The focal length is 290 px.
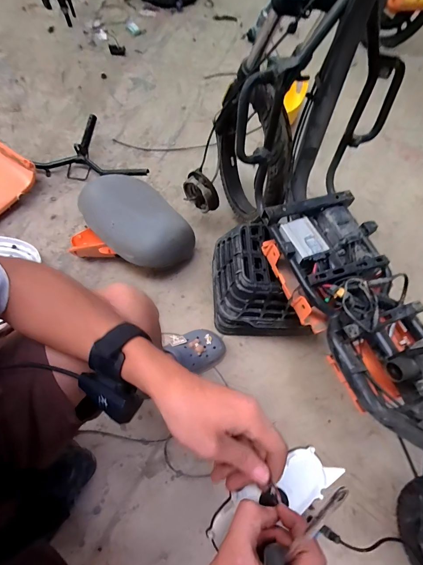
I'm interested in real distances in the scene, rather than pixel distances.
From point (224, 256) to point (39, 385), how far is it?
0.525 metres

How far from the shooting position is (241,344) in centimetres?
83.3

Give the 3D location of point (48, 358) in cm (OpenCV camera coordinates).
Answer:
(-19.3, 9.2, 32.5)

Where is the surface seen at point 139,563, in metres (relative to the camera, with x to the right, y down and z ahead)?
(-0.152, 0.596, 0.530)

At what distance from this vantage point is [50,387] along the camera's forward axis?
0.337m

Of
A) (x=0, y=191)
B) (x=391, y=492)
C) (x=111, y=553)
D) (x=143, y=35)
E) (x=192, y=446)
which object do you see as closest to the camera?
(x=192, y=446)

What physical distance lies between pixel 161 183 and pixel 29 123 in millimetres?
501

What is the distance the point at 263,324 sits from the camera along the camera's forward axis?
29.79 inches

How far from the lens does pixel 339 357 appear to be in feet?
1.796

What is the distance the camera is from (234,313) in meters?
0.724

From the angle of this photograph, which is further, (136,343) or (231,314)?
(231,314)

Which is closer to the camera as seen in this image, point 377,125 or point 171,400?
point 171,400

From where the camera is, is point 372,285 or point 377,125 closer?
point 372,285

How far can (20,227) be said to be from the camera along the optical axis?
0.947 m

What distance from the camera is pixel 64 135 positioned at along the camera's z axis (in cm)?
108.1

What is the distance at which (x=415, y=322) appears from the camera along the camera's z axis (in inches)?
24.07

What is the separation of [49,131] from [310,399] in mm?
1250

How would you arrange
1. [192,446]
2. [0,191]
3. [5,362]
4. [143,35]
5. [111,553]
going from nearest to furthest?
[192,446] → [5,362] → [111,553] → [0,191] → [143,35]

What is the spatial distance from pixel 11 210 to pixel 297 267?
95.0 centimetres

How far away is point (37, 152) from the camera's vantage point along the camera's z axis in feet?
3.376

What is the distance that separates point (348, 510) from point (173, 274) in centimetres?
76.8

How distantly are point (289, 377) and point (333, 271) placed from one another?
1.100ft

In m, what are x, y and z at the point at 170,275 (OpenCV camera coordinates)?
(-0.129, -0.012, 0.915)
